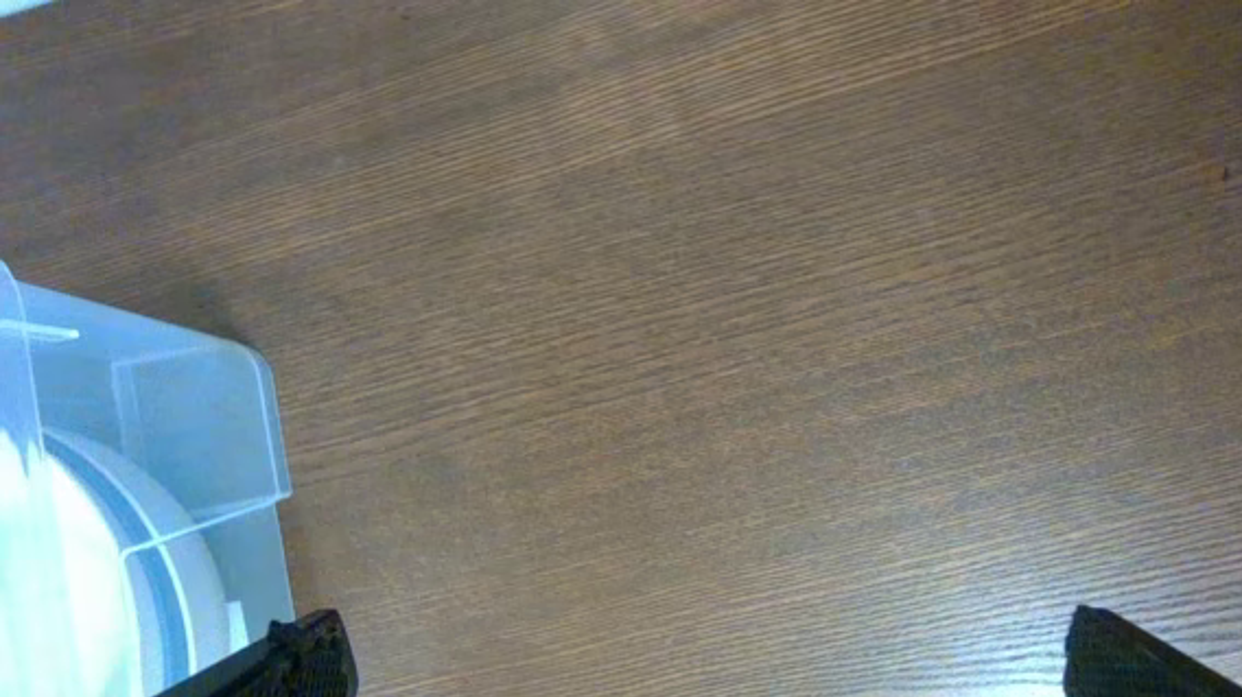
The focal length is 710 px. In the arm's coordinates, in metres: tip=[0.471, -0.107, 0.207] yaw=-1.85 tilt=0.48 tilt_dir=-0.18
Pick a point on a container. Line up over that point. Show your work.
Container: at (147, 516)
Spot straight below the gripper: (719, 495)
Offset right in the picture ≈ -0.221 m
Offset up in the picture ≈ -0.007 m
Picture right, in the arm's axes = (cos(yaw), sin(yaw)) = (cos(-1.85), sin(-1.85)) = (-0.276, -0.961)
Picture up, in the arm's axes = (-sin(yaw), cos(yaw)) = (0.961, -0.276)
Move = offset right × picture right + offset up × picture up = -0.221 × (-0.276, -0.961) + (-0.007) × (0.961, -0.276) = (0.054, 0.214) m
Goal = tip + move = (0.471, -0.107) + (0.054, 0.214) = (0.525, 0.107) m
Distance to move = √(0.054² + 0.214²) = 0.221 m
Already lined up (within 0.02 m)? 0.221 ≥ 0.02, so no
